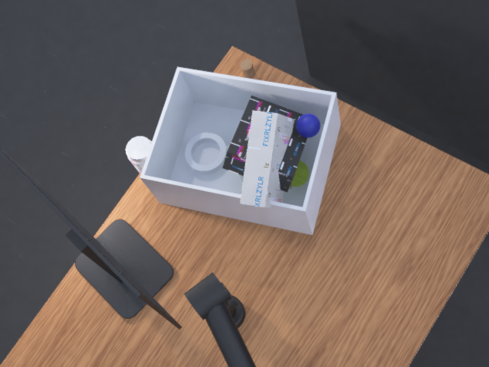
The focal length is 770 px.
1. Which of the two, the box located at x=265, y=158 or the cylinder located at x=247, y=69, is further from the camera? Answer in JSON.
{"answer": "cylinder"}
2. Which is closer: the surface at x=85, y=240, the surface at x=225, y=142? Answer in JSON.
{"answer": "surface at x=85, y=240"}
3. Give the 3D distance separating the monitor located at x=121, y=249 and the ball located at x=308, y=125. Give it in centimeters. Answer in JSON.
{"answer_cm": 56}
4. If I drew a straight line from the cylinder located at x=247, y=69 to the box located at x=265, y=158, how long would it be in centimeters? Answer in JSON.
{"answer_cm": 41}
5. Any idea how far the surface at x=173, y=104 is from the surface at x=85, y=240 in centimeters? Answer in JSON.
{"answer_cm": 53}
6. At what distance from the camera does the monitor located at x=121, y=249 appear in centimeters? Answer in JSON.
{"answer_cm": 192}
